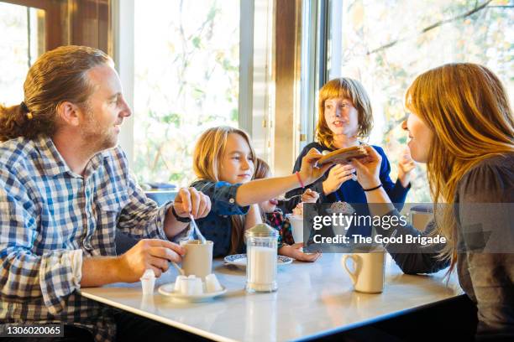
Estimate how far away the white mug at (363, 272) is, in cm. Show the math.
Opposite edges: (342, 264), (385, 264)
True span ≈ 9.9 cm
Apparent span = 385 - 342 = 43 px
Focal length ≈ 600 px
Depth = focal length * true span / apparent span = 600 * 9.9 / 43 = 138.1 cm
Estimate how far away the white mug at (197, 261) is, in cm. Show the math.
Opposite edges: (197, 239), (197, 277)
True span ≈ 9.0 cm
Apparent span = 277 - 239 = 38 px
Depth = focal length * true span / apparent span = 600 * 9.0 / 38 = 142.1 cm
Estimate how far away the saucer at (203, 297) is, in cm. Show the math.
Opposite edges: (157, 288), (224, 294)
True span ≈ 14.2 cm
Apparent span = sqrt((224 - 157)^2 + (294 - 288)^2) = 67 px
Depth = focal length * true span / apparent span = 600 * 14.2 / 67 = 127.2 cm
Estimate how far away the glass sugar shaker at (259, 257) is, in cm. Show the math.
Opposite edges: (261, 223), (261, 292)
True span ≈ 15.9 cm
Apparent span = 292 - 223 = 69 px
Depth = focal length * true span / apparent span = 600 * 15.9 / 69 = 138.3 cm
